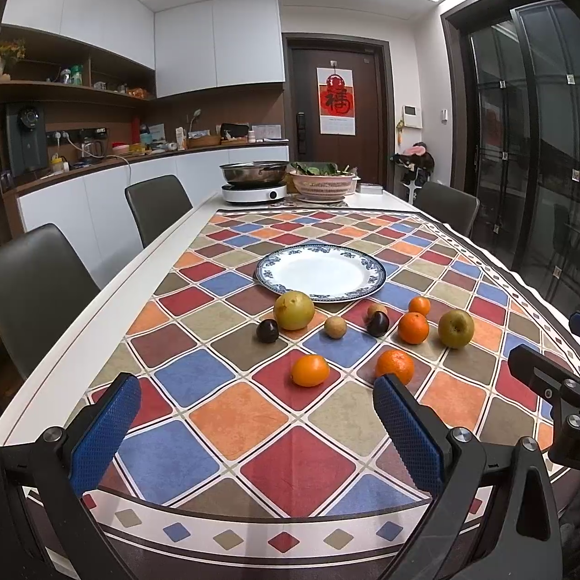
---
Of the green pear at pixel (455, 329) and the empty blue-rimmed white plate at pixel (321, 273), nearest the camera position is the green pear.
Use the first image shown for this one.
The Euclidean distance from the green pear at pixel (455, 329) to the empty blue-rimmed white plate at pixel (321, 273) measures 243 millimeters.
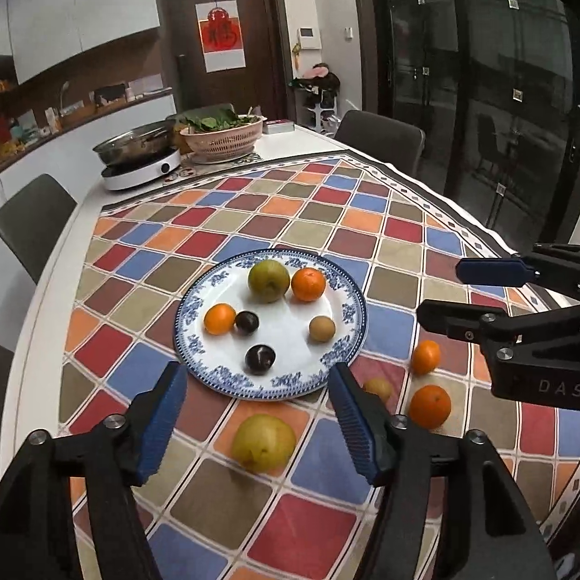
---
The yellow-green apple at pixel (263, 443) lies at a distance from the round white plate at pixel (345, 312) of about 173 millimeters.
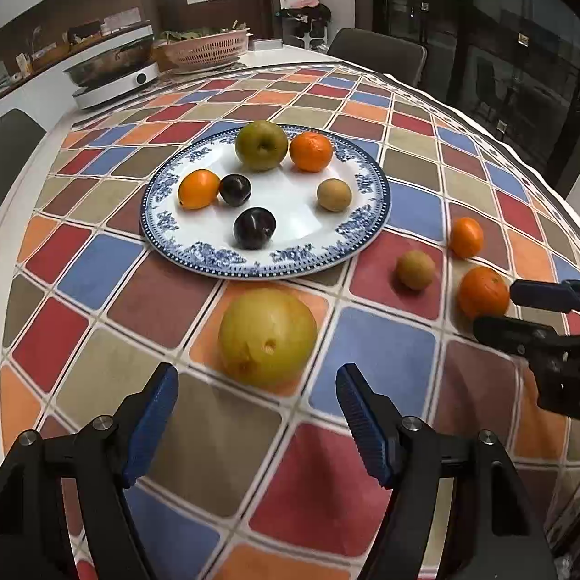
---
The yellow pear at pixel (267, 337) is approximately 44 millimeters in width.
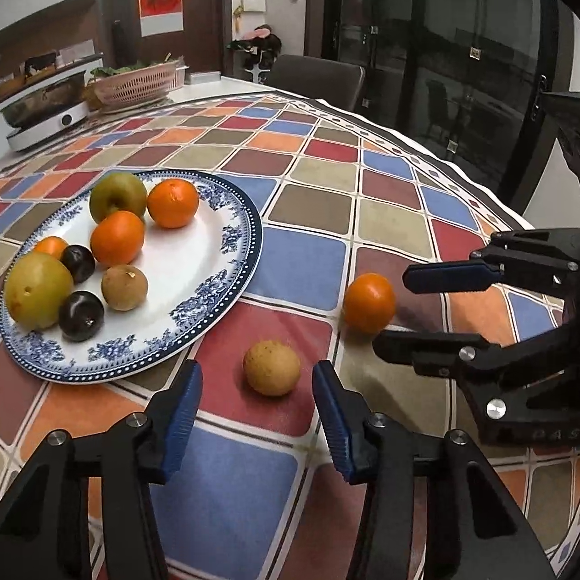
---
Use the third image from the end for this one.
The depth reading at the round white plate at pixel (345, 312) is 299 millimeters.
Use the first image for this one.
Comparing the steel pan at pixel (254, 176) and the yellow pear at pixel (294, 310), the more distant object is the steel pan.
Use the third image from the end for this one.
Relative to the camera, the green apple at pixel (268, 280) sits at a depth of 310 millimeters.
